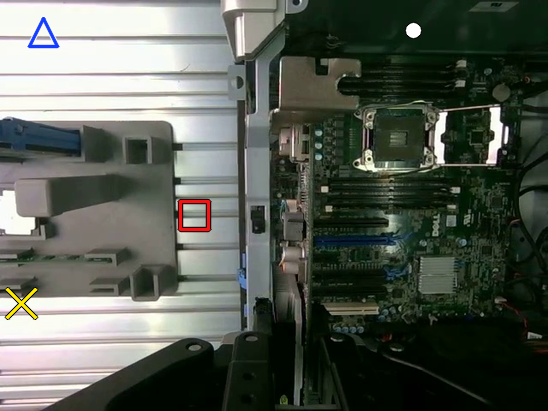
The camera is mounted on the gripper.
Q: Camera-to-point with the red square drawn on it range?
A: 40.3 centimeters.
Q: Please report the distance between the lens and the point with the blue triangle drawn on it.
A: 37.4 centimeters.
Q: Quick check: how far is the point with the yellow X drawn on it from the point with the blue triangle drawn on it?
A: 32.2 centimeters.
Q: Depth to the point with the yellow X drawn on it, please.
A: 41.1 centimeters.
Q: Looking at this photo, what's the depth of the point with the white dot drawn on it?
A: 30.9 centimeters.
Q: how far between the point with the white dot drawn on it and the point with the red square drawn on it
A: 29.8 centimeters.
